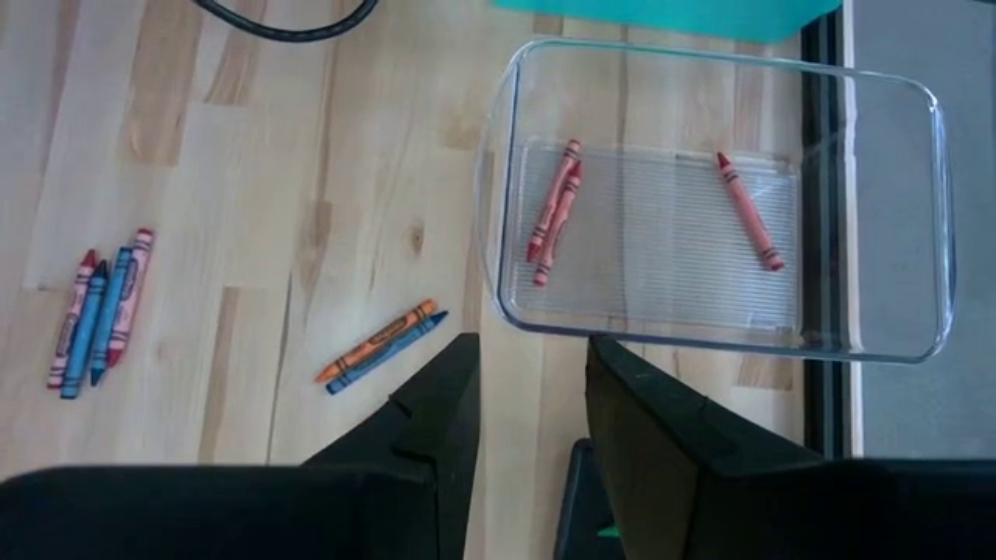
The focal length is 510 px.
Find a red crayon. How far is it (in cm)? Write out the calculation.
Location: (772, 262)
Edge pixels: (717, 153), (777, 269)
Size in the image = sqrt((777 - 717)^2 + (269 - 153)^2) = 131 px
True size ≈ 9.4 cm
Distance from the camera = focal length * true size / size in the image = 510 * 9.4 / 131 = 36.6 cm
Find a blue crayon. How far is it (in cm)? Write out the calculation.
Location: (98, 280)
Edge pixels: (68, 399), (102, 260)
Size in the image = sqrt((102 - 68)^2 + (399 - 260)^2) = 143 px
True size ≈ 9.1 cm
Distance from the camera = focal length * true size / size in the image = 510 * 9.1 / 143 = 32.5 cm
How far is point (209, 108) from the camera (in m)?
0.35
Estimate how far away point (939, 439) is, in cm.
34.4
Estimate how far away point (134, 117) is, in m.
0.35
